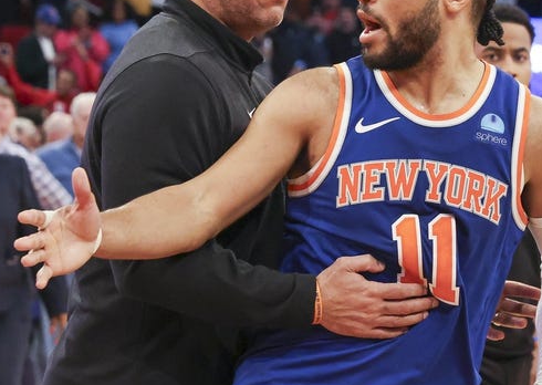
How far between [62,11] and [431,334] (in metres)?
13.9

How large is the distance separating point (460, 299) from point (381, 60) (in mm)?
537

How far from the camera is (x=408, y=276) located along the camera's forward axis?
3.17 meters

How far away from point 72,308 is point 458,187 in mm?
949

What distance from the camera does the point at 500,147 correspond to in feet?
10.6

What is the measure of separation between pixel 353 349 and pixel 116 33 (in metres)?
13.3

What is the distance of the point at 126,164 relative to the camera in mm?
3184

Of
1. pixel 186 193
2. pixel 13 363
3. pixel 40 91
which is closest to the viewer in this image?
pixel 186 193

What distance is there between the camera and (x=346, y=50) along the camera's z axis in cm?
1669

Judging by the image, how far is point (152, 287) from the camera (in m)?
3.11

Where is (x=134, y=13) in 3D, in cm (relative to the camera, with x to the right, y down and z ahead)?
(-150, -197, 1704)

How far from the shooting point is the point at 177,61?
129 inches

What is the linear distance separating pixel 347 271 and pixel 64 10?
44.9 feet

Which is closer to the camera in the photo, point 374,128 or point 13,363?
point 374,128

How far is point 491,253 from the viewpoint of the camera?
325cm

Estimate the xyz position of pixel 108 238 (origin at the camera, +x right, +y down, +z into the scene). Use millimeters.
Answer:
(-314, 90, 2987)

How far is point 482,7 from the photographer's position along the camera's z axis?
3402mm

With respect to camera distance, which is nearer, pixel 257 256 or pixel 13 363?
pixel 257 256

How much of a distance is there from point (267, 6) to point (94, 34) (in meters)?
12.2

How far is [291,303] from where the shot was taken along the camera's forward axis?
10.1 ft

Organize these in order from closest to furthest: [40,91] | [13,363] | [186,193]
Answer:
[186,193] < [13,363] < [40,91]

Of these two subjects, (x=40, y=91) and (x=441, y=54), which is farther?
(x=40, y=91)

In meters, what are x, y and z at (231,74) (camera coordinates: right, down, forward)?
(-0.09, -0.26, 3.44)
